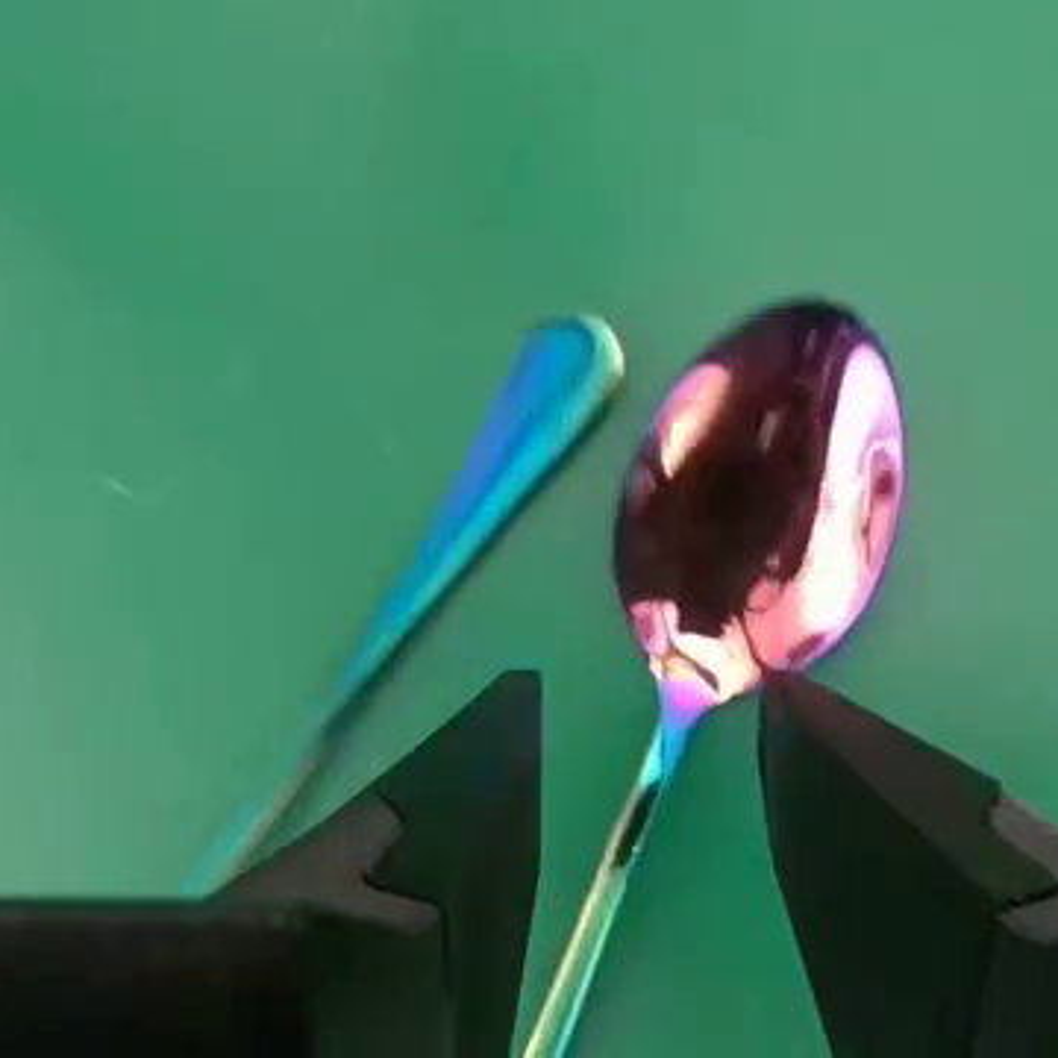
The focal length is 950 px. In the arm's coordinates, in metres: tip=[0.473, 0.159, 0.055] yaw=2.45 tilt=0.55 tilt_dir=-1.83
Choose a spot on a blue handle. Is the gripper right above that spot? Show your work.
Blue handle: at (465, 515)
Spot straight below the gripper: (679, 690)
Gap right in the image ≈ -0.038 m
Gap up in the image ≈ 0.029 m
Image right, in the arm's axes = (cos(yaw), sin(yaw)) = (cos(2.45), sin(2.45)) = (-0.770, 0.638)
Image up, in the arm's axes = (-sin(yaw), cos(yaw)) = (-0.638, -0.770)
Move = gap right * image right + gap up * image up = -0.038 * (-0.770, 0.638) + 0.029 * (-0.638, -0.770) = (0.011, -0.047) m
Target = tip + move = (0.473, 0.159) + (0.011, -0.047) = (0.484, 0.112) m
Length of the move = sqrt(0.011^2 + (-0.047)^2) = 0.048 m
Lined up (within 0.02 m)? 0.048 >= 0.02, so no
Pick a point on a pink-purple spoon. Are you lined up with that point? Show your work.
Pink-purple spoon: at (762, 504)
Spot straight below the gripper: (679, 690)
Gap right in the image ≈ 0.012 m
Gap up in the image ≈ 0.026 m
Image right, in the arm's axes = (cos(yaw), sin(yaw)) = (cos(2.45), sin(2.45)) = (-0.770, 0.638)
Image up, in the arm's axes = (-sin(yaw), cos(yaw)) = (-0.638, -0.770)
Move = gap right * image right + gap up * image up = 0.012 * (-0.770, 0.638) + 0.026 * (-0.638, -0.770) = (-0.026, -0.012) m
Target = tip + move = (0.473, 0.159) + (-0.026, -0.012) = (0.447, 0.147) m
Length of the move = sqrt((-0.026)^2 + (-0.012)^2) = 0.029 m
Lined up (within 0.02 m)? 0.029 >= 0.02, so no
